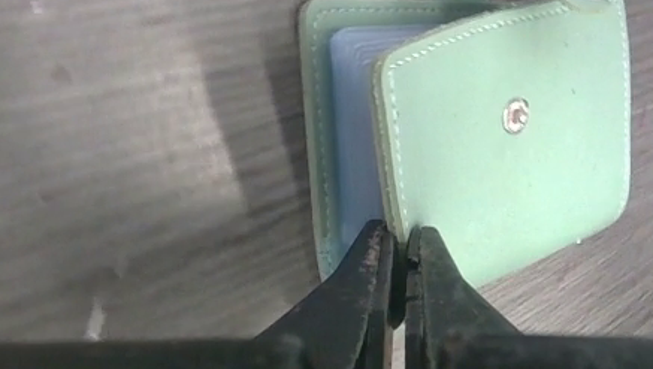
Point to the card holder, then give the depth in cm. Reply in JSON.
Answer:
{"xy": [520, 163], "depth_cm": 15.6}

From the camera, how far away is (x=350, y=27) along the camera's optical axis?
0.518 ft

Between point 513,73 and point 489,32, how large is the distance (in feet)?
0.041

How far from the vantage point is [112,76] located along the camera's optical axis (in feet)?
0.444

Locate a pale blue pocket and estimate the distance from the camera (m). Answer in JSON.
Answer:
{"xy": [348, 126], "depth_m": 0.154}

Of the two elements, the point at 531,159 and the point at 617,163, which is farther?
the point at 617,163

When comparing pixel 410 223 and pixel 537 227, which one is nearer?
pixel 410 223

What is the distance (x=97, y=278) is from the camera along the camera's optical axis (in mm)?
137

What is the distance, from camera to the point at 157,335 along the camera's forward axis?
144 millimetres

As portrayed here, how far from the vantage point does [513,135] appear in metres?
0.152

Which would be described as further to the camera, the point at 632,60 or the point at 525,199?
the point at 632,60

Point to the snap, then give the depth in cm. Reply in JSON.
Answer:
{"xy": [513, 115], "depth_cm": 15.1}

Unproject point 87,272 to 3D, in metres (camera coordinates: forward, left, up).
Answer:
(0.136, 0.047, -0.017)

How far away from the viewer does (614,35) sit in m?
0.168

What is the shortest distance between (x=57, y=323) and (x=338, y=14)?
0.299 feet

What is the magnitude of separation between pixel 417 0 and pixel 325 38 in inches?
1.21

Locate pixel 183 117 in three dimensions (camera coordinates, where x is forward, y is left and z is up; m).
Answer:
(0.143, 0.030, 0.015)

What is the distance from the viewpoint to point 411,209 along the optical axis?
5.36 inches

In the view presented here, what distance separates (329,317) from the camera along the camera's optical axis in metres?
0.092

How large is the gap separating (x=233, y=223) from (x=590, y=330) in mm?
148
